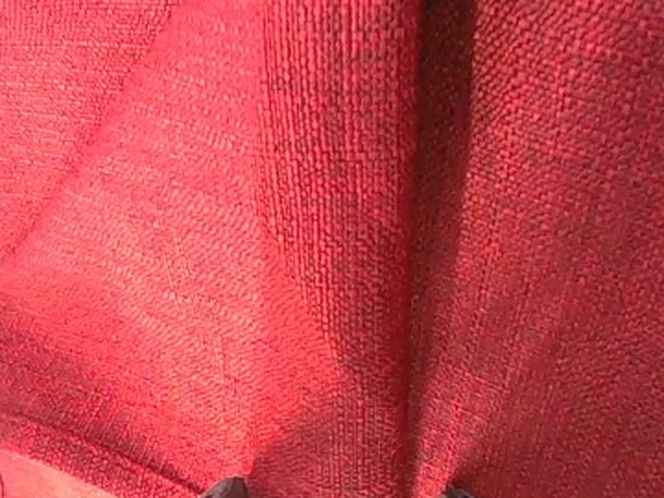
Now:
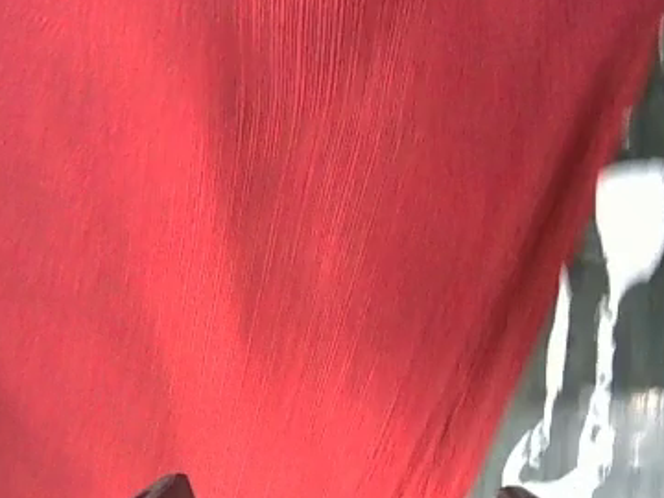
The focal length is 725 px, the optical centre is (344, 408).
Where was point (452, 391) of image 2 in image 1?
out of view
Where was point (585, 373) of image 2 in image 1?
out of view
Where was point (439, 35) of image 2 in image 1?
out of view
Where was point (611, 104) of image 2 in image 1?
out of view
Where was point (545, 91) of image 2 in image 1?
out of view
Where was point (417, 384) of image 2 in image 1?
out of view
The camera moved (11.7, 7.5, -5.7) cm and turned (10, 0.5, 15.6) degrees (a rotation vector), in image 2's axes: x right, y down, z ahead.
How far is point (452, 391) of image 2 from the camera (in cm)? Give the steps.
Same point in image 1: out of view, so can't triangulate
Depth ≈ 17.2 cm
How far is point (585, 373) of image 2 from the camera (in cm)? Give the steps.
Same point in image 1: out of view, so can't triangulate
Depth ≈ 15.8 cm
